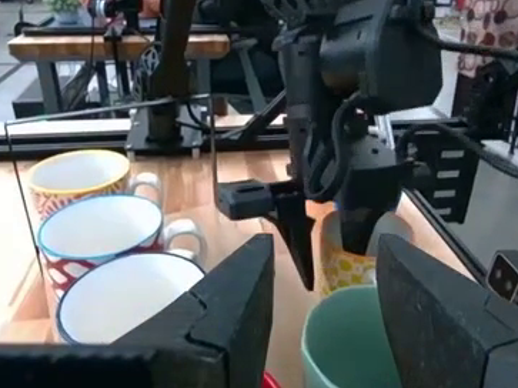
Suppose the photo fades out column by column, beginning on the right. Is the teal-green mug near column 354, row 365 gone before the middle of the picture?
yes
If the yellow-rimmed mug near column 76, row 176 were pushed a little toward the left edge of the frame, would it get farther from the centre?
yes
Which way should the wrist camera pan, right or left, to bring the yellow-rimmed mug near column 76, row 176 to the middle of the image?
left
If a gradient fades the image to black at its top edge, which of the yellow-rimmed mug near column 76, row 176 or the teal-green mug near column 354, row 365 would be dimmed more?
the yellow-rimmed mug
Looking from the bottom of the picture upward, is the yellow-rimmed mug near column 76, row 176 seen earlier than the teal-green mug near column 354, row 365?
no
